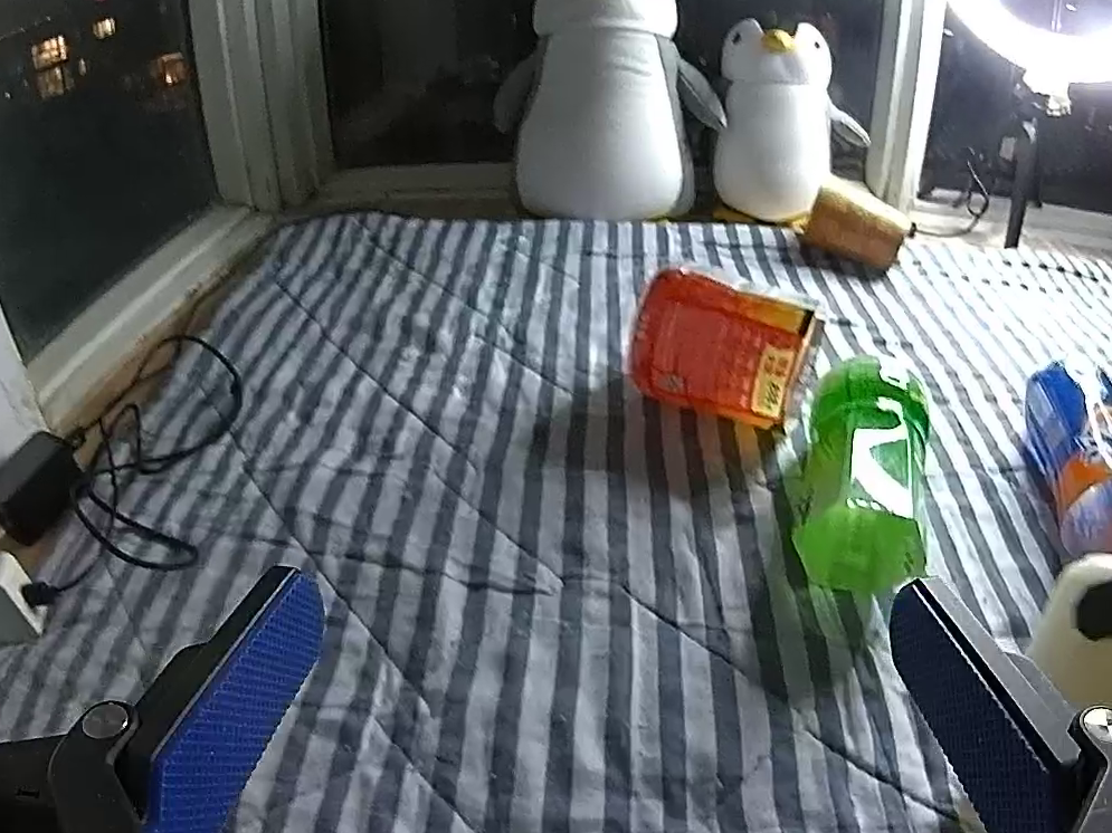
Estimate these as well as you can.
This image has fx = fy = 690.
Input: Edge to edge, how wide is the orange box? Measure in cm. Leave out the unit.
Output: 9.5
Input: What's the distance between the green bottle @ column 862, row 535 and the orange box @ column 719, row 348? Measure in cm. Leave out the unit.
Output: 13.1
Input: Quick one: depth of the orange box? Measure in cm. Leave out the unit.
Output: 36.8
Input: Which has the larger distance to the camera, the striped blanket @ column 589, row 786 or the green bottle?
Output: green bottle
